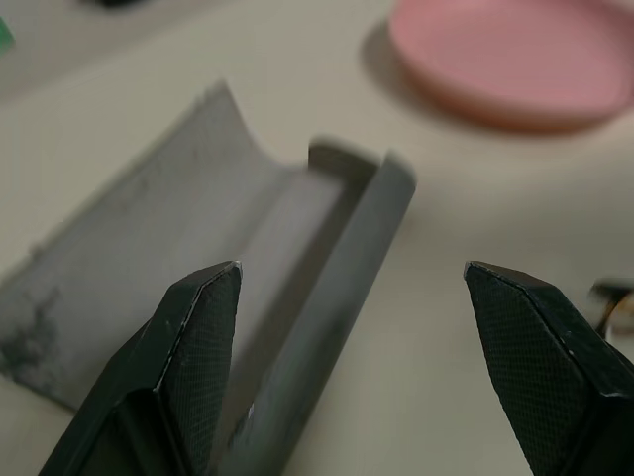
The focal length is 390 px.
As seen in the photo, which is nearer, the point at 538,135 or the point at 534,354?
the point at 534,354

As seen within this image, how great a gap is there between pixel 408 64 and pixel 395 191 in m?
0.124

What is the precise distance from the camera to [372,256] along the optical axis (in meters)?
0.159

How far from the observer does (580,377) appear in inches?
2.36

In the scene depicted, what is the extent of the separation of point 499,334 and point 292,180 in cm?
14.9

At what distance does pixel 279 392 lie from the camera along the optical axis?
0.374 feet

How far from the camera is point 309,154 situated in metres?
0.217

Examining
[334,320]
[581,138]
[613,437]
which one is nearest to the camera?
[613,437]

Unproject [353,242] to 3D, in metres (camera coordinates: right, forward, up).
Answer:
(0.014, 0.154, -0.001)

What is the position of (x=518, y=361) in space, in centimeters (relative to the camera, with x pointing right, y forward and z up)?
(4.0, 7.7, -2.4)

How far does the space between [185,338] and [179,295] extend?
0.012 metres

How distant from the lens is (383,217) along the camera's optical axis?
171 millimetres

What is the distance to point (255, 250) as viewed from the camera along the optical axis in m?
0.186

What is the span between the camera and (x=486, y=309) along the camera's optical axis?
0.093 m

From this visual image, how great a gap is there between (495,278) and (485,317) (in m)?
0.012

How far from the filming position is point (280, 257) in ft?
0.603

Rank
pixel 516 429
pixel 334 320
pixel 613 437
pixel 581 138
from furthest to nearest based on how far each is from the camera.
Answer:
pixel 581 138
pixel 334 320
pixel 516 429
pixel 613 437

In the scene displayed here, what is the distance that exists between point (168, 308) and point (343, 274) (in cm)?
8.2

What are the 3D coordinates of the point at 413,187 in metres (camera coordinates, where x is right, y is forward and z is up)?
(0.048, 0.195, 0.026)

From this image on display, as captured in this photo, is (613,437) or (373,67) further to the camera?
(373,67)

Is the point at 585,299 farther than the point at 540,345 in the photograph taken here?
Yes

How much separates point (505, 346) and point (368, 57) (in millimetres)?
275

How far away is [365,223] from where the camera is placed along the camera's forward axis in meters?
0.162
